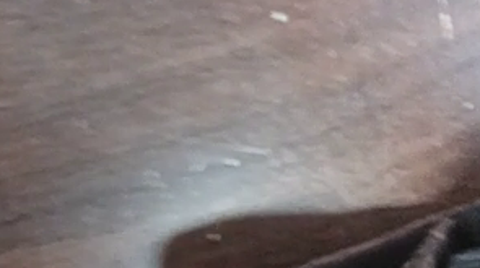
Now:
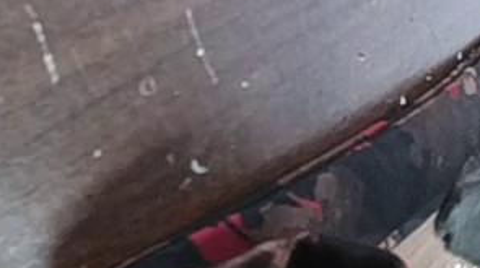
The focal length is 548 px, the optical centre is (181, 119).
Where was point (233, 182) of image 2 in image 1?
out of view
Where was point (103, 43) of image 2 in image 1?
out of view
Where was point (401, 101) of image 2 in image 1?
out of view
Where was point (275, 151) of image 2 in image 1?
out of view
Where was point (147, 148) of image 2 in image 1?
out of view
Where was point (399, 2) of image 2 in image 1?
out of view
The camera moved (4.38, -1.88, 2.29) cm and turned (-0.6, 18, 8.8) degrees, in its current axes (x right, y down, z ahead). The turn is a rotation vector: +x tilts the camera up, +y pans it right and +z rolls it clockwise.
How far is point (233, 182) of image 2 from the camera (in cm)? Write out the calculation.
In image 1: out of view, so can't triangulate
Estimated depth ≈ 13.0 cm
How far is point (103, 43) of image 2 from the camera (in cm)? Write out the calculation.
In image 1: out of view, so can't triangulate
Estimated depth ≈ 11.0 cm
